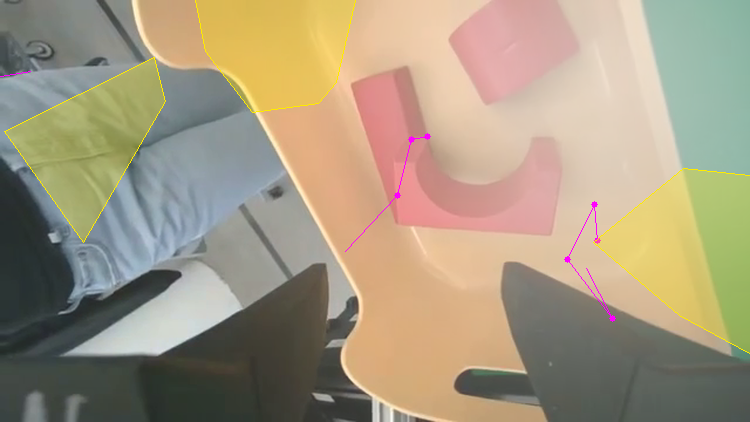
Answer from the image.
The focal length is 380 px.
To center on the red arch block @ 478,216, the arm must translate right.
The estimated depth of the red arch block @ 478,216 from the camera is 6 inches.
